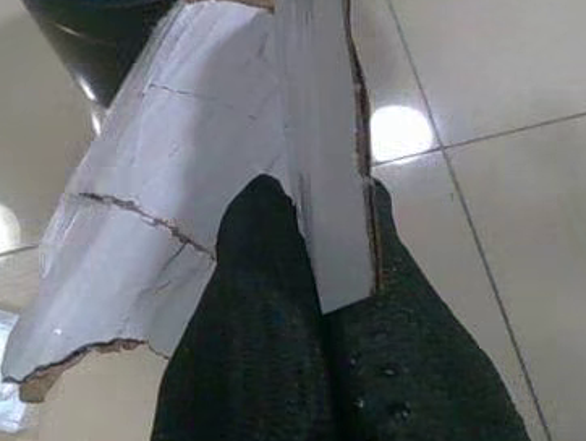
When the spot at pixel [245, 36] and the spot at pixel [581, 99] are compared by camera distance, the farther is the spot at pixel [581, 99].
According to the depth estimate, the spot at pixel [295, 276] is 7.0cm from the camera.
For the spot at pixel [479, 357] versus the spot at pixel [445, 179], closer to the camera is the spot at pixel [479, 357].
